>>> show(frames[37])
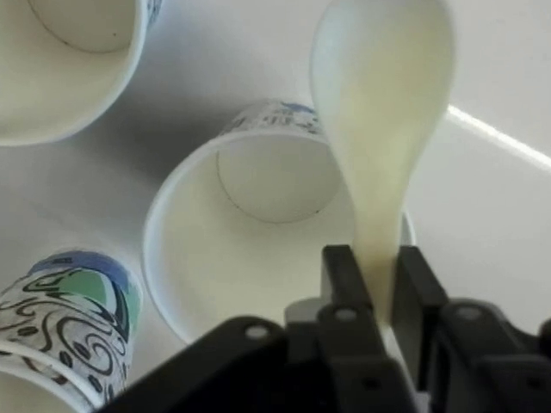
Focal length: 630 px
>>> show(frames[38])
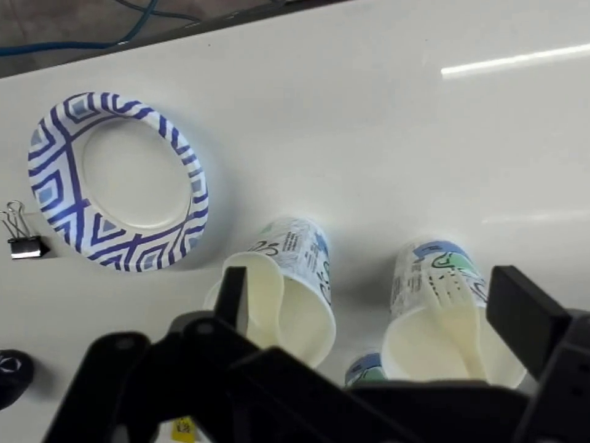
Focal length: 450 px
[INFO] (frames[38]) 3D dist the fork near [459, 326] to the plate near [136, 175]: 0.28 m
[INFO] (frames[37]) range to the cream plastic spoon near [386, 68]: 0.16 m
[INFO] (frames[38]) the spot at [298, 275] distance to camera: 0.27 m
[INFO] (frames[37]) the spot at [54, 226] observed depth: 0.32 m
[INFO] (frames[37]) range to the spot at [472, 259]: 0.33 m
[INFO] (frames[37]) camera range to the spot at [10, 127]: 0.19 m
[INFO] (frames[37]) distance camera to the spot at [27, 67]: 0.25 m
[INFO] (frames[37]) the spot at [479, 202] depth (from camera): 0.32 m
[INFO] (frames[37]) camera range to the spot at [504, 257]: 0.33 m
